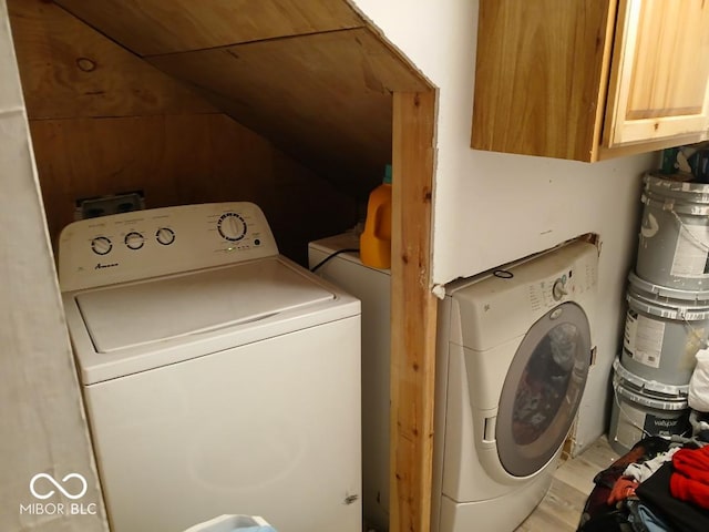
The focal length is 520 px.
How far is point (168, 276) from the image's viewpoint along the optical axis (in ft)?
4.93

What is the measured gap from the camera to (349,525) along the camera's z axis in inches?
60.5

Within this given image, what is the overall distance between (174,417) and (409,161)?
78 cm

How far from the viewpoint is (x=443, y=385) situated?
1.46 m

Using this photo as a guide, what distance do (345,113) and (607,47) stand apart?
710 millimetres

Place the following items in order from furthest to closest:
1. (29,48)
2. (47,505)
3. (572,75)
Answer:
(29,48) > (572,75) > (47,505)

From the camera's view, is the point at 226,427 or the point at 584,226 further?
the point at 584,226

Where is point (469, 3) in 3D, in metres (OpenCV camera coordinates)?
(0.25, -0.56, 1.12)

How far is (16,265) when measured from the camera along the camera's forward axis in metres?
0.49

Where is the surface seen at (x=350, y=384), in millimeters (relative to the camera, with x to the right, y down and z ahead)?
(-10, 319, 1398)

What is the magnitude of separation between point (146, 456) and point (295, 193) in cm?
135

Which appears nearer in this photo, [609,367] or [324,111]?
[324,111]

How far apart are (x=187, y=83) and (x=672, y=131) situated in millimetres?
1492

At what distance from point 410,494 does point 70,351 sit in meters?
1.26

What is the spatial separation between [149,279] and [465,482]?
1.10m

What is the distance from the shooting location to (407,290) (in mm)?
1345

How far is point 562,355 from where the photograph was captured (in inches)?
67.1

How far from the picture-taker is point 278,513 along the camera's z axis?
1.35m

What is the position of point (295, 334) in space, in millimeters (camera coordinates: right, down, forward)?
(-143, 164, 1245)

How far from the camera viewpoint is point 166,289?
141 cm

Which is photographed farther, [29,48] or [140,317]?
[29,48]

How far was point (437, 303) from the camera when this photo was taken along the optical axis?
4.42 feet

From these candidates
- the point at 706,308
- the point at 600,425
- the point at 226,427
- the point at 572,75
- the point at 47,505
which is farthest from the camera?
the point at 600,425
